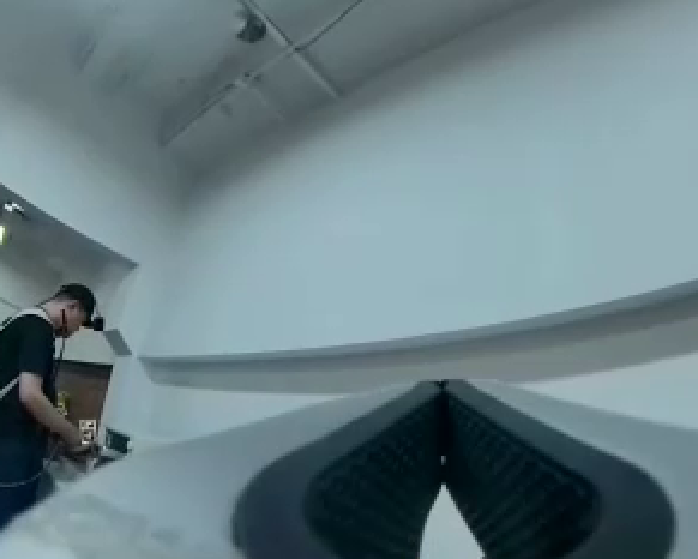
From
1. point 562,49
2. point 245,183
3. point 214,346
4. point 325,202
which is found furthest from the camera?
point 245,183

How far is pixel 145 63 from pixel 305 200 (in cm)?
175.7

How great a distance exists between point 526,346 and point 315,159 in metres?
1.396

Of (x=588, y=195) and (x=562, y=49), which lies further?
(x=562, y=49)

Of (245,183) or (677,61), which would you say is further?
(245,183)

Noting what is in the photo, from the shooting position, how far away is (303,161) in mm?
1935

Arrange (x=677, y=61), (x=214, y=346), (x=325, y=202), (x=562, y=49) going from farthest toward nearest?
(x=214, y=346) > (x=325, y=202) > (x=562, y=49) > (x=677, y=61)

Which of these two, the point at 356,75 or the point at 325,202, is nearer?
the point at 325,202

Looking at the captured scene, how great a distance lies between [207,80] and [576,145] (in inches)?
95.72

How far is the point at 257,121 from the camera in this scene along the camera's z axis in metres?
2.353

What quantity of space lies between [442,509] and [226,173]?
8.054 ft

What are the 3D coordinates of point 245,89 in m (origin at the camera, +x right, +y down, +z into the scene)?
(-0.679, -1.129, 2.041)

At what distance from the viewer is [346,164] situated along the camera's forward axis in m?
1.658

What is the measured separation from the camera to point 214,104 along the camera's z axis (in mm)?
2260

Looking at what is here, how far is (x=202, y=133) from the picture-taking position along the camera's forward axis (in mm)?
2548

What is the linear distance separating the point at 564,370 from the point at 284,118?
7.000ft

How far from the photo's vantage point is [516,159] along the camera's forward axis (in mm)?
1049

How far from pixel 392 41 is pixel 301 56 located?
0.512 metres

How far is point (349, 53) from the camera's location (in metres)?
1.736

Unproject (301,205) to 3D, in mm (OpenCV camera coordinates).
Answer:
(-241, -356, 1769)

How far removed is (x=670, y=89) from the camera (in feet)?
2.384

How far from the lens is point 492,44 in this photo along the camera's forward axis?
131.5cm

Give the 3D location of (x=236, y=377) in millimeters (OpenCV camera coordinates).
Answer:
(-567, 500, 1877)
